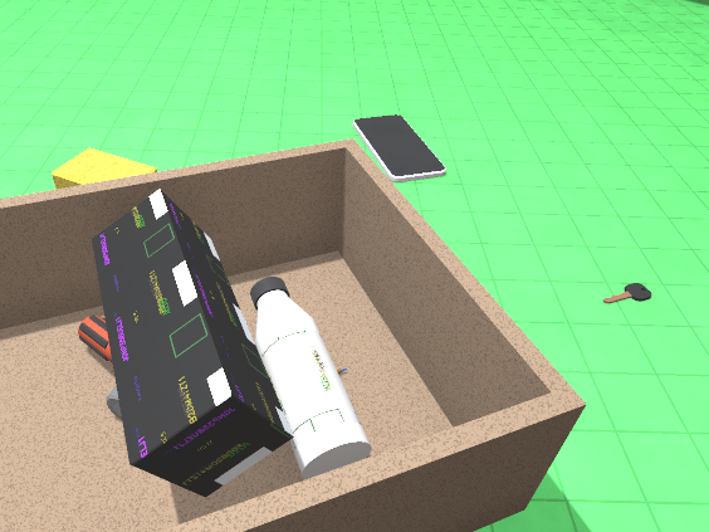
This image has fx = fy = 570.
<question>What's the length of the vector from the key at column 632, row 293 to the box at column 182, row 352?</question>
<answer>approx 435 mm</answer>
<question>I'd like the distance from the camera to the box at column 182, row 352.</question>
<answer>316 mm, roughly.</answer>
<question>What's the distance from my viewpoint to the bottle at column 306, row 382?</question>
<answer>Roughly 387 mm from the viewpoint.</answer>
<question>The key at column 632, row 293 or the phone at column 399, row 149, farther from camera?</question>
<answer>That would be the phone.</answer>
